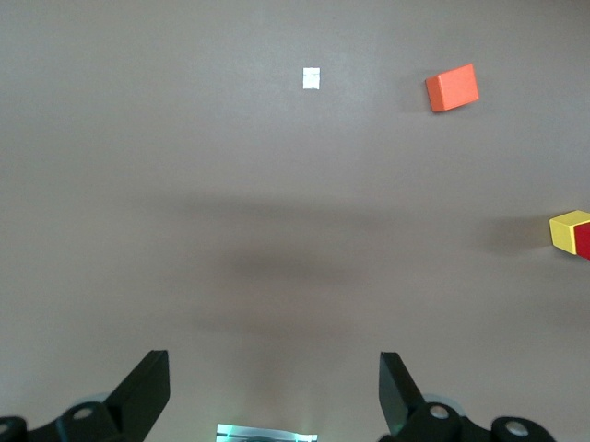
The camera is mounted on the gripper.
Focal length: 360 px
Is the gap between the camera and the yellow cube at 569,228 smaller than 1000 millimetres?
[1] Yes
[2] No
[1] Yes

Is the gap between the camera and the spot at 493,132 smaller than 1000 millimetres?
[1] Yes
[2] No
[1] Yes

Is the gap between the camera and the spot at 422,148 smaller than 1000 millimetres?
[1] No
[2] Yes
[2] Yes

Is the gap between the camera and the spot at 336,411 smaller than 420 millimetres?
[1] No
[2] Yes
[1] No

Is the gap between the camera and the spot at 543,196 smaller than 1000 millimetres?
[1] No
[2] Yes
[2] Yes

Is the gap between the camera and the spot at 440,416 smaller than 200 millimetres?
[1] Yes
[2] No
[1] Yes

